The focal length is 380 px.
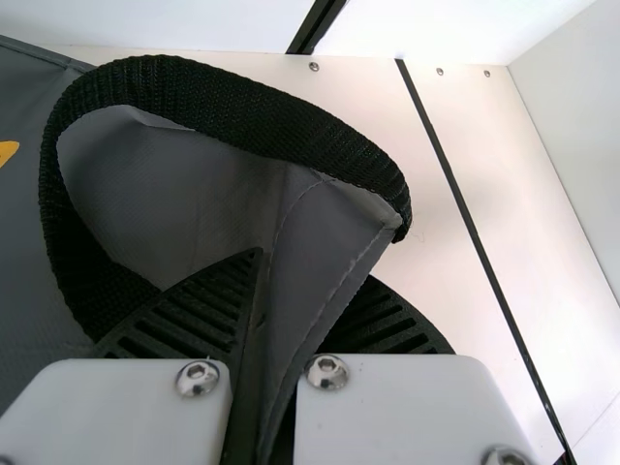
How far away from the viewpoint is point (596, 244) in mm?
674

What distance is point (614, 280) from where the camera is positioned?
66.2 centimetres

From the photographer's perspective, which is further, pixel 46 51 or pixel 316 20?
pixel 316 20

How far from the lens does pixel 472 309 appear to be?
1.605 feet

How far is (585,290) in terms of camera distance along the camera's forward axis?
2.069 feet

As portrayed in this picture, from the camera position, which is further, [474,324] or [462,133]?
[462,133]

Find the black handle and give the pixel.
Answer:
(232, 107)

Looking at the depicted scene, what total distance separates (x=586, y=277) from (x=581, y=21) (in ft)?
1.414

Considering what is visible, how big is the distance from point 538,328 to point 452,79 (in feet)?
1.367

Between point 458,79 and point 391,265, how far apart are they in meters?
0.389

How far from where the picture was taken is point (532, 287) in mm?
564

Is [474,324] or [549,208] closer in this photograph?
[474,324]

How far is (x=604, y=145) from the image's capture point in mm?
631

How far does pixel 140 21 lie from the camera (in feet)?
1.205

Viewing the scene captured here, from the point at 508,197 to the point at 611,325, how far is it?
0.290 meters

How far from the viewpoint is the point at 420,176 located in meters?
0.522

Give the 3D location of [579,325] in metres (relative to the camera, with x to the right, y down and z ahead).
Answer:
(0.427, 0.158, 0.592)

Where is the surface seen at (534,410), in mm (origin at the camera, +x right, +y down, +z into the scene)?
(291, 238, 485)
